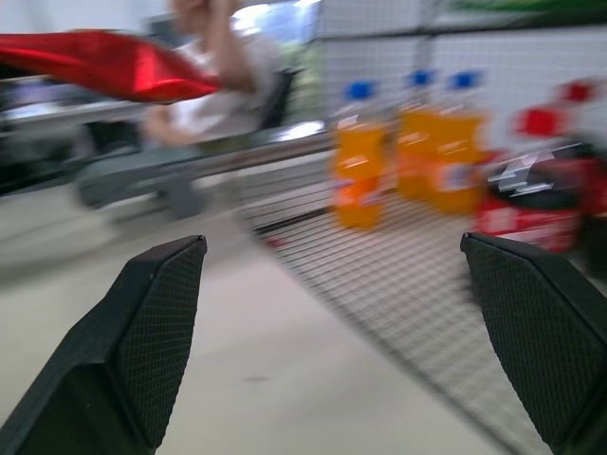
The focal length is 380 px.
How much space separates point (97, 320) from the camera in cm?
6.2

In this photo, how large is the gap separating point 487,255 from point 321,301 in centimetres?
24.2

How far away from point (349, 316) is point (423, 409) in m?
0.095

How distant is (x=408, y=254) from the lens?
0.389 metres

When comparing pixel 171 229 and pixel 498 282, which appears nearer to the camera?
pixel 498 282

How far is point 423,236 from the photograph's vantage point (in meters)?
0.420

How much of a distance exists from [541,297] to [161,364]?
0.239ft

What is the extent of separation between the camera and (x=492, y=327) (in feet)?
0.286

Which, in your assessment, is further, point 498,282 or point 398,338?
point 398,338

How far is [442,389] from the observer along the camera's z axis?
0.787 ft

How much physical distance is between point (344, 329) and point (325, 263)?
0.317 ft

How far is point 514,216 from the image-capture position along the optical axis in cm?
26.0

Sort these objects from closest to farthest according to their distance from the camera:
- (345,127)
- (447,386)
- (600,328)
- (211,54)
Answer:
(600,328), (447,386), (345,127), (211,54)

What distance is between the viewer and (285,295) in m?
0.332

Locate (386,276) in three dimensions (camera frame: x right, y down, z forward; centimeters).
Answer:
(8.4, 5.0, 35.6)

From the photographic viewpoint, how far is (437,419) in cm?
21.9

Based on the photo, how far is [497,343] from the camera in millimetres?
85

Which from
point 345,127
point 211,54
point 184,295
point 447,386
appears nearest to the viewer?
point 184,295

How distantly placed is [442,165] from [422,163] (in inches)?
1.19

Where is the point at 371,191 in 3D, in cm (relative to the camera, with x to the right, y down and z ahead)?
(8.0, -3.5, 41.0)

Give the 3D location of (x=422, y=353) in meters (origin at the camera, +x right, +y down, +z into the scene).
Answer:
(0.090, 0.094, 0.269)

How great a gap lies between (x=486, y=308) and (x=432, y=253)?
313 millimetres
